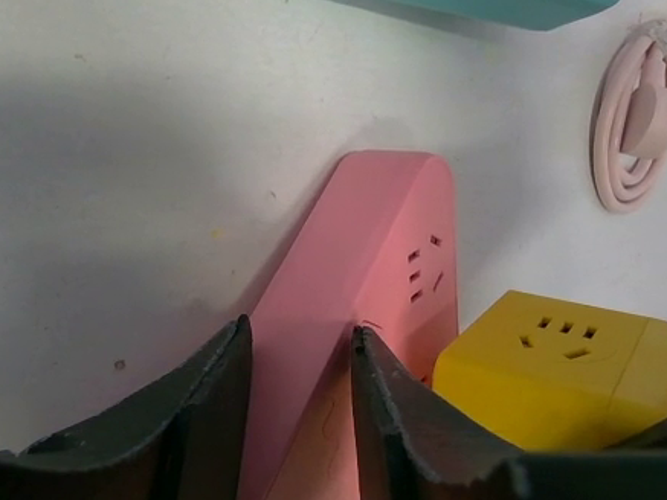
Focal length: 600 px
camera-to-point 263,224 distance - 18 cm
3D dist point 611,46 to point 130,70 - 27 cm
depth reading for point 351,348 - 14 cm
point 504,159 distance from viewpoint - 26 cm
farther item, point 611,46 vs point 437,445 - point 611,46
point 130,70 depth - 14 cm
